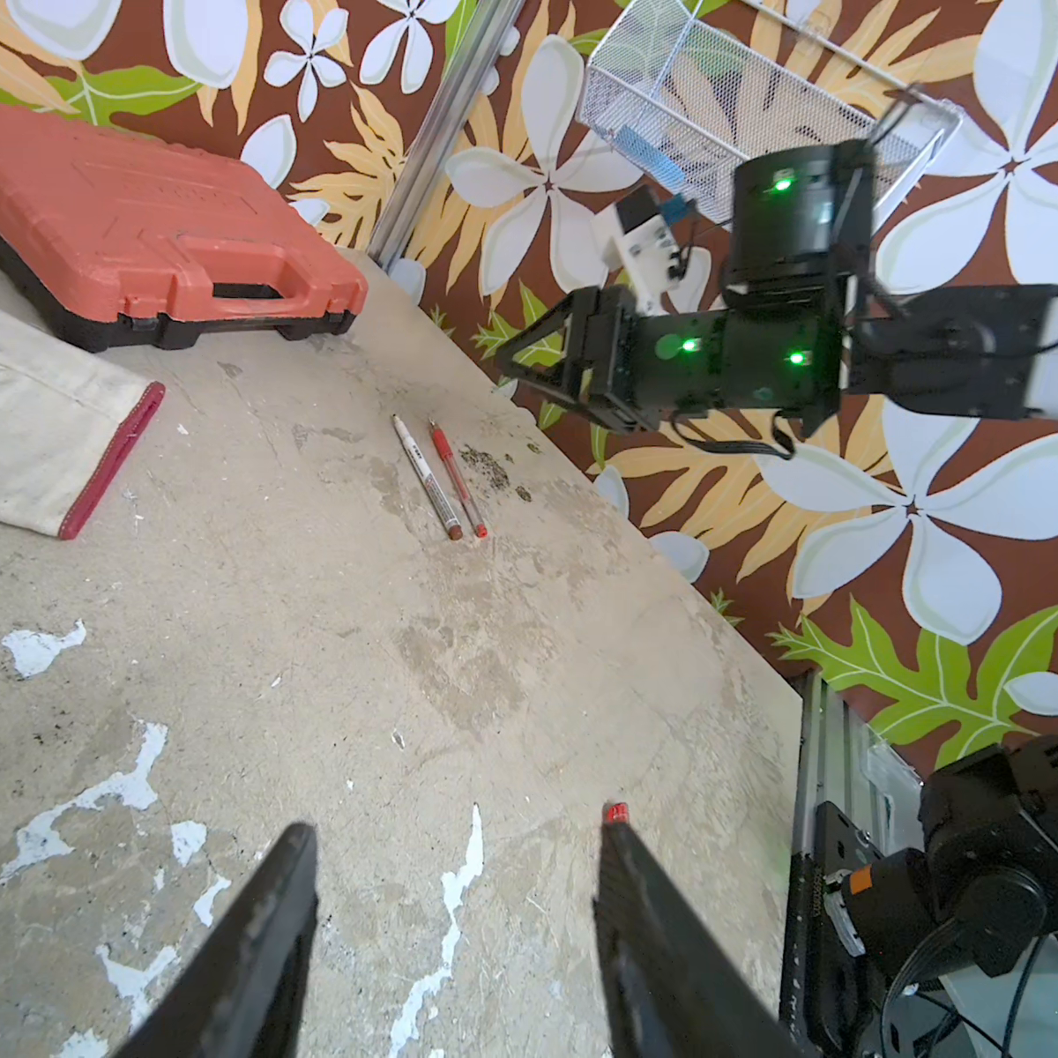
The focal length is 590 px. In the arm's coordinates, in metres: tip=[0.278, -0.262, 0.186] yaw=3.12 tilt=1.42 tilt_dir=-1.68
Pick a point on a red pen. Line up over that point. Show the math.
Red pen: at (446, 453)
Going straight down, the gripper lands: below the picture
Error right in the picture ≈ 0.079 m
Error up in the picture ≈ 0.407 m
Picture right, in the arm's axes = (cos(yaw), sin(yaw)) = (cos(3.12), sin(3.12)) = (-1.000, 0.022)
Picture up, in the arm's axes = (-sin(yaw), cos(yaw)) = (-0.022, -1.000)
Move = error right × picture right + error up × picture up = 0.079 × (-1.000, 0.022) + 0.407 × (-0.022, -1.000) = (-0.088, -0.405) m
Target = tip + move = (0.278, -0.262) + (-0.088, -0.405) = (0.190, -0.667) m
Distance to move = √((-0.088)² + (-0.405)²) = 0.414 m
Lined up already (within 0.02 m)? 0.414 ≥ 0.02, so no
